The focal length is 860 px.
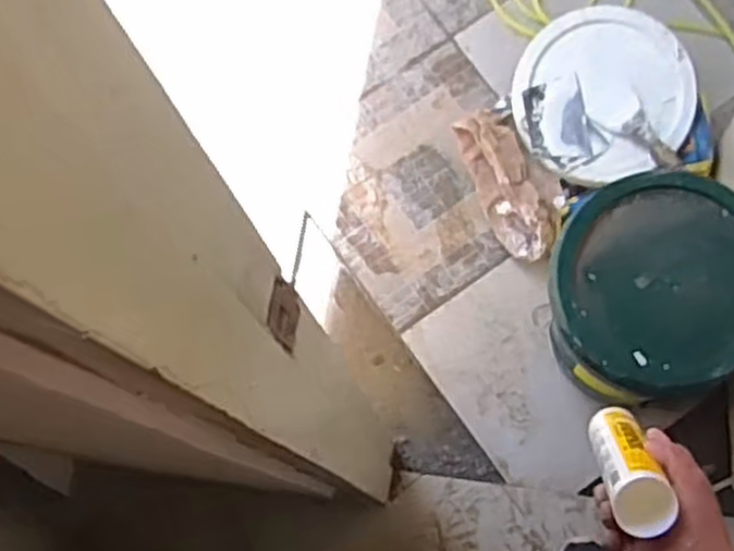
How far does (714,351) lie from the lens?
4.074ft

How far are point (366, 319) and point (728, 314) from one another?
0.712 meters

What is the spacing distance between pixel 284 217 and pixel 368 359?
0.344 m

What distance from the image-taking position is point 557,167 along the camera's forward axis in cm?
166.5

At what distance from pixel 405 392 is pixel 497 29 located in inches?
31.28

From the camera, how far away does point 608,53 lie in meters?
1.706

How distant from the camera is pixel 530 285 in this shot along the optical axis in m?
1.677

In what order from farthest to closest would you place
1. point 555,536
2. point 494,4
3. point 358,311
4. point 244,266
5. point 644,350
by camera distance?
point 494,4 > point 358,311 > point 555,536 > point 644,350 > point 244,266

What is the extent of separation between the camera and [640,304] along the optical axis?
4.157 ft

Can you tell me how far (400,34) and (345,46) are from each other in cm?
12.8

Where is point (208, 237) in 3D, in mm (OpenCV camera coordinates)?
(-70, -15, 402)

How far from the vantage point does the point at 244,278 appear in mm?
485

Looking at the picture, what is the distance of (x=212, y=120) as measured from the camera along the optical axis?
1.908 m

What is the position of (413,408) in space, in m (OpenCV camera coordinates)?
(0.096, 0.269, 1.698)

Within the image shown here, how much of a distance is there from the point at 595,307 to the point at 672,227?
0.171m

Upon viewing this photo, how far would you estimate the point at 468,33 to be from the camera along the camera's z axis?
190.3cm

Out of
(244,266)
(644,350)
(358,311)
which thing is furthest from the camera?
(358,311)

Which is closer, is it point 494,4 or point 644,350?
point 644,350

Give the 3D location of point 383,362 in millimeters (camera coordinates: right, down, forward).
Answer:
(38, 177, 1711)

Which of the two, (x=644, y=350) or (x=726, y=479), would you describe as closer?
(x=644, y=350)

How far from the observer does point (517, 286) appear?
1.682 m

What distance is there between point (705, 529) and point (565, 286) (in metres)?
0.676

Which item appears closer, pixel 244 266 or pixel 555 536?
pixel 244 266
